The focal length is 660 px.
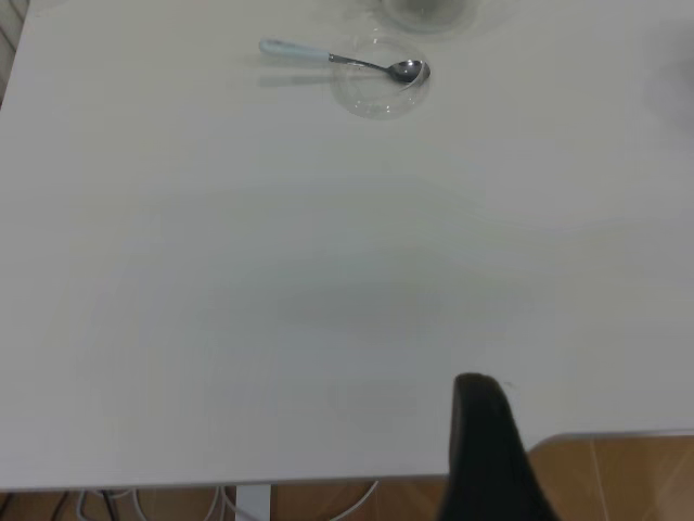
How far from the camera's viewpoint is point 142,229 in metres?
0.527

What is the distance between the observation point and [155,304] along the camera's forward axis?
1.637ft

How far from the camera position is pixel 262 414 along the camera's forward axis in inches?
18.13

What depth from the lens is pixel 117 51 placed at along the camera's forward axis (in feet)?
1.996

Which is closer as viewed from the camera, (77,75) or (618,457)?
(77,75)

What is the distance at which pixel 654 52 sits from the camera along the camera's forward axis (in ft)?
1.948

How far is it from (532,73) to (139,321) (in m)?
0.391

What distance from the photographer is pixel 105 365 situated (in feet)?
1.570

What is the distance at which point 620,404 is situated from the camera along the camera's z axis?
458 millimetres

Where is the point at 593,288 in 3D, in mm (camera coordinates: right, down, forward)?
(177, 15, 496)

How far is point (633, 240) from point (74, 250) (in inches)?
16.99

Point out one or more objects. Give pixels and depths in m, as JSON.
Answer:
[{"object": "lid", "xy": [380, 89], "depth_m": 0.584}, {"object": "spoon", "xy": [337, 56], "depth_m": 0.595}, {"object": "wooden floor", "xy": [618, 478], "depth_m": 1.217}]

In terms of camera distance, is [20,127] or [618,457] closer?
[20,127]

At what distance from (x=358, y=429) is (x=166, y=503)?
87.4cm

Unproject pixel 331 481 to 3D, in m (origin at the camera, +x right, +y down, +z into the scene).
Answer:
(-0.015, 0.142, 0.443)

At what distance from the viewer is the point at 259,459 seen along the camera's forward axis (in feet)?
1.467

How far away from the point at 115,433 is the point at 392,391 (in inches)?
7.53

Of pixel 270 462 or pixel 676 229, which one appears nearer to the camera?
pixel 270 462
